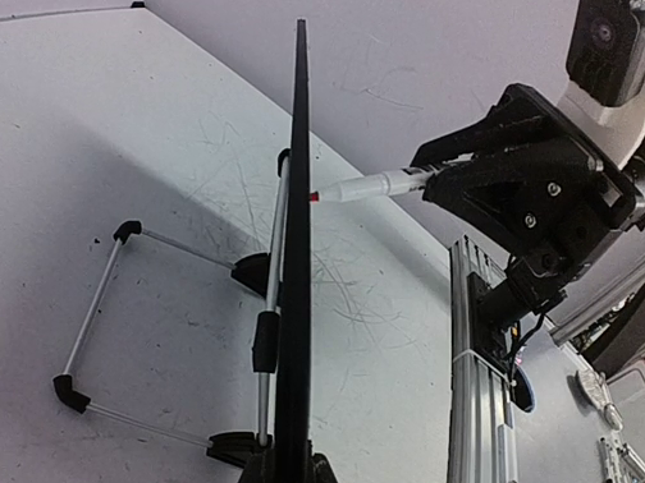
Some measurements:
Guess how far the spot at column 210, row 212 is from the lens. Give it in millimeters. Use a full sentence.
Seen from the camera, the spot at column 210, row 212 lies at a depth of 411 mm.

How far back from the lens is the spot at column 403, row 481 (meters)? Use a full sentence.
The camera sees the spot at column 403, row 481 at a depth of 0.331 m.

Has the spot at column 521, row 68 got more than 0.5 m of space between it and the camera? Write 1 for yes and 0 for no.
1

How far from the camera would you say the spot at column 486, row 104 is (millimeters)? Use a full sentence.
Looking through the camera, the spot at column 486, row 104 is about 654 mm away.

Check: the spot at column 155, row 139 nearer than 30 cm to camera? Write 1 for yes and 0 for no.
0

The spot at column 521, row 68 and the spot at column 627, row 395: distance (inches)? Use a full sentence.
The distance separating the spot at column 521, row 68 and the spot at column 627, row 395 is roughly 54.1 in.

